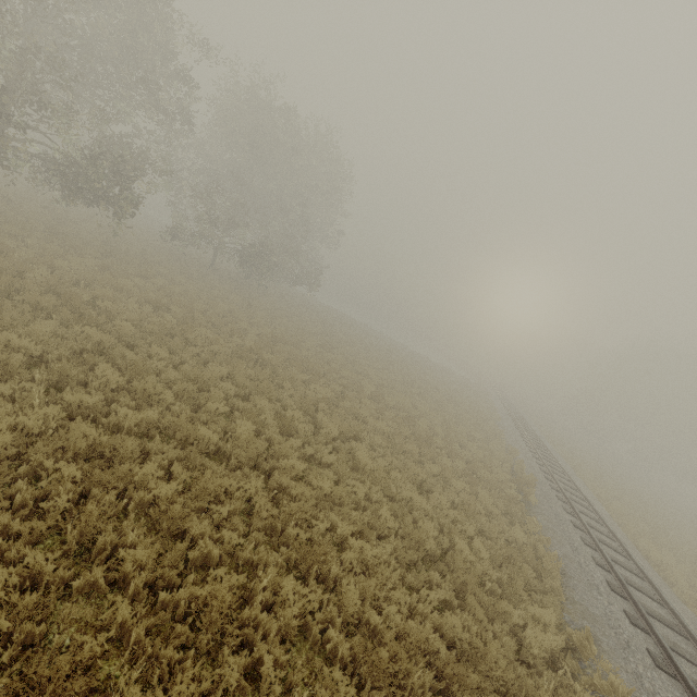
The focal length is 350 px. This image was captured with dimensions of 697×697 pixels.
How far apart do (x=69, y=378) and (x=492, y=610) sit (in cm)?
1043

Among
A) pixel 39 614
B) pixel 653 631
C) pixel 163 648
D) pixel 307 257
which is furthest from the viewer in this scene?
pixel 307 257

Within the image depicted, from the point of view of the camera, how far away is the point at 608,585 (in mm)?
10109

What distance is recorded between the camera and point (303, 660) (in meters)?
4.87

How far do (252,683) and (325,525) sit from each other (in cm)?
290

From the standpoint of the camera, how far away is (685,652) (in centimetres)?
857

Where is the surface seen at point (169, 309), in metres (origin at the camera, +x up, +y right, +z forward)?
(1.77, -8.23, 16.00)

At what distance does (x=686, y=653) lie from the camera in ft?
28.0

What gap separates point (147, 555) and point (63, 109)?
20714 mm

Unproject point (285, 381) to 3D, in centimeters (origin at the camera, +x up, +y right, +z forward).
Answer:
(-131, -248, 1379)

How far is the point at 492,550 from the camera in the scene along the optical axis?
9.57 meters

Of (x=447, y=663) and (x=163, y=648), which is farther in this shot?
(x=447, y=663)

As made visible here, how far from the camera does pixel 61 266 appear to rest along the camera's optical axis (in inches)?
553

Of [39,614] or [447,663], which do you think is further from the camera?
[447,663]

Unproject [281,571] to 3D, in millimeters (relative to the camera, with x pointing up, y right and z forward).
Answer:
(-3917, -1178, 6129)

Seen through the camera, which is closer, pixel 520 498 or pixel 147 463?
pixel 147 463

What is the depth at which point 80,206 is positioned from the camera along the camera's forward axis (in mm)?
29609

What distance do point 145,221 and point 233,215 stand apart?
16902 mm

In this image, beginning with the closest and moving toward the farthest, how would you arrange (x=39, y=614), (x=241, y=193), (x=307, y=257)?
1. (x=39, y=614)
2. (x=241, y=193)
3. (x=307, y=257)

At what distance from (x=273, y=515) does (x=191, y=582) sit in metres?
2.41

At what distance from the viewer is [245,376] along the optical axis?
12.0m

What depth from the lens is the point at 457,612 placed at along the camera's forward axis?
6.88m
